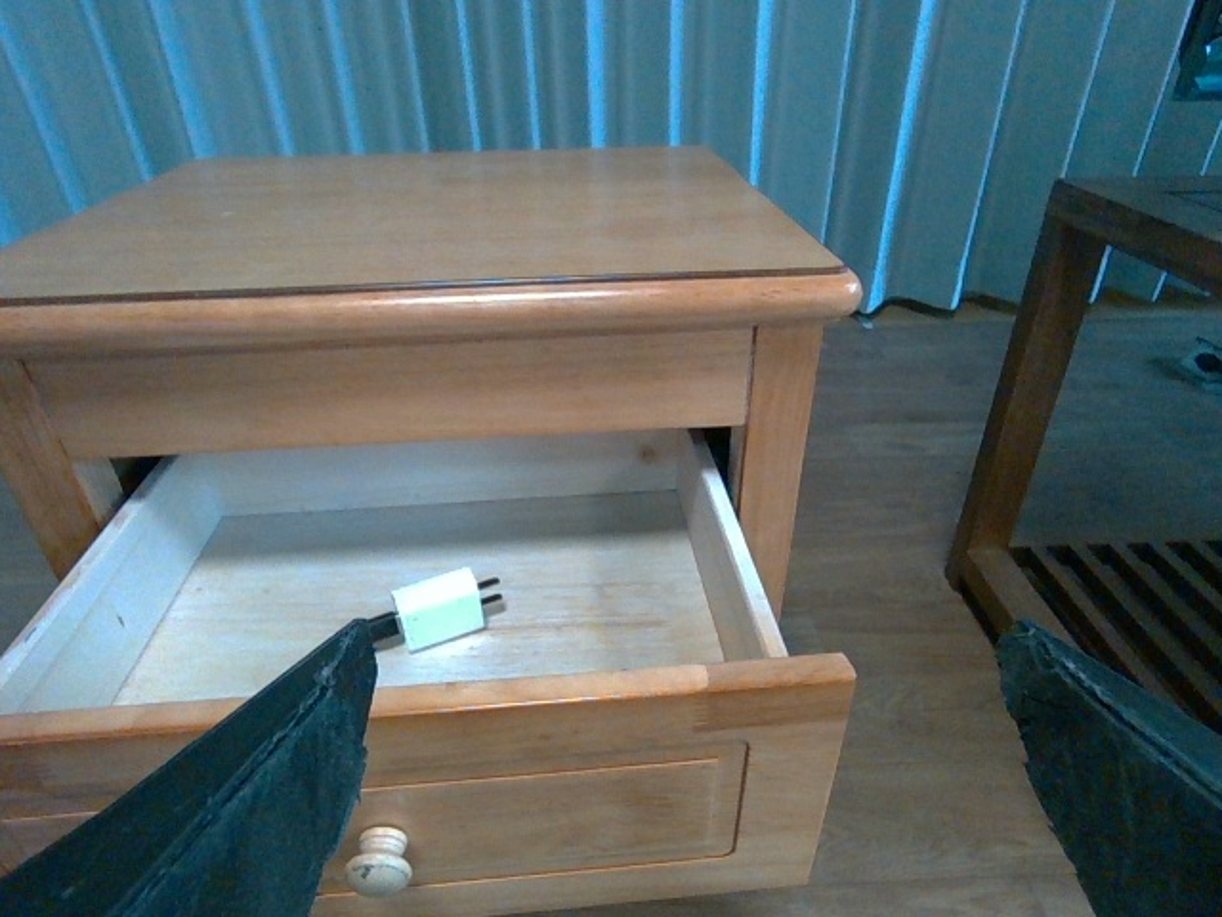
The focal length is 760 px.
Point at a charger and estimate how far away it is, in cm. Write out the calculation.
Pixel: (436, 608)
Edge pixels: (438, 576), (460, 639)
Apparent span = √((460 - 438)² + (639 - 576)²) = 67 px
Physical span ≈ 3.9 cm
Depth = focal length × physical span / apparent span = 760 × 3.9 / 67 = 44.2 cm
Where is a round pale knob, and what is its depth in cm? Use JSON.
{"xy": [379, 866], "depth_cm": 28.8}
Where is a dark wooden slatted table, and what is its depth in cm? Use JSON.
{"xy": [1033, 363], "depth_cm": 79.4}
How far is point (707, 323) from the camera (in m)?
0.39
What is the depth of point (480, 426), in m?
0.42
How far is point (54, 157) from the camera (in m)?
1.36
